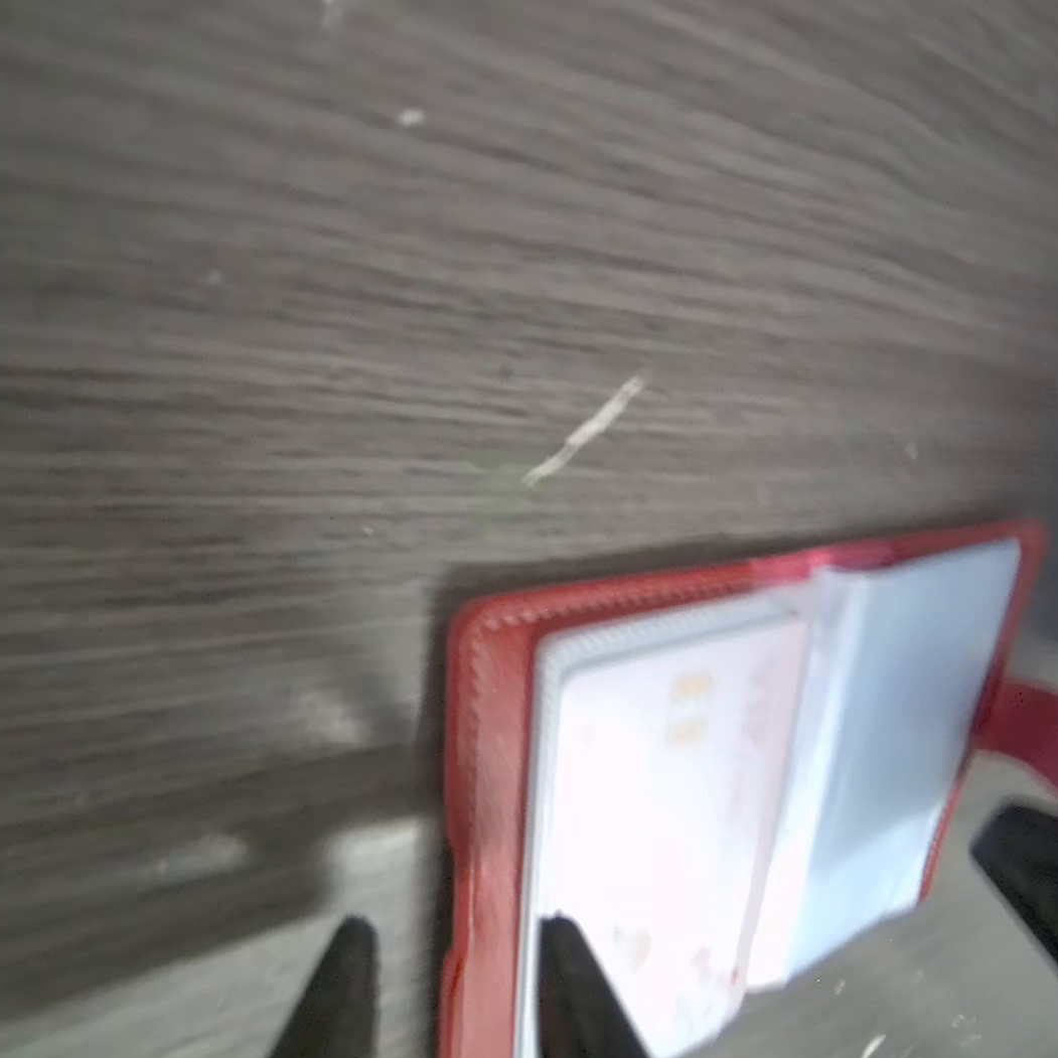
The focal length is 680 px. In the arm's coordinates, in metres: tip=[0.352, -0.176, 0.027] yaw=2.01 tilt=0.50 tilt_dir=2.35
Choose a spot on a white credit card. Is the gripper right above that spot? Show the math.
White credit card: at (664, 694)
Where the gripper would land: (390, 900)
Error right in the image ≈ 0.045 m
Error up in the image ≈ 0.027 m
Image right, in the arm's axes = (cos(yaw), sin(yaw)) = (cos(2.01), sin(2.01)) = (-0.425, 0.905)
Image up, in the arm's axes = (-sin(yaw), cos(yaw)) = (-0.905, -0.425)
Move = error right × image right + error up × image up = 0.045 × (-0.425, 0.905) + 0.027 × (-0.905, -0.425) = (-0.044, 0.029) m
Target = tip + move = (0.352, -0.176) + (-0.044, 0.029) = (0.308, -0.147) m
Length of the move = √((-0.044)² + 0.029²) = 0.053 m
Lined up (within 0.02 m)? 0.053 ≥ 0.02, so no
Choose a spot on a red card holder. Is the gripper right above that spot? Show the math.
Red card holder: at (1034, 727)
Where the gripper would land: (390, 900)
Error right in the image ≈ 0.154 m
Error up in the image ≈ -0.001 m
Image right, in the arm's axes = (cos(yaw), sin(yaw)) = (cos(2.01), sin(2.01)) = (-0.425, 0.905)
Image up, in the arm's axes = (-sin(yaw), cos(yaw)) = (-0.905, -0.425)
Move = error right × image right + error up × image up = 0.154 × (-0.425, 0.905) + (-0.001) × (-0.905, -0.425) = (-0.065, 0.140) m
Target = tip + move = (0.352, -0.176) + (-0.065, 0.140) = (0.287, -0.036) m
Length of the move = √((-0.065)² + 0.140²) = 0.154 m
Lined up (within 0.02 m)? 0.154 ≥ 0.02, so no
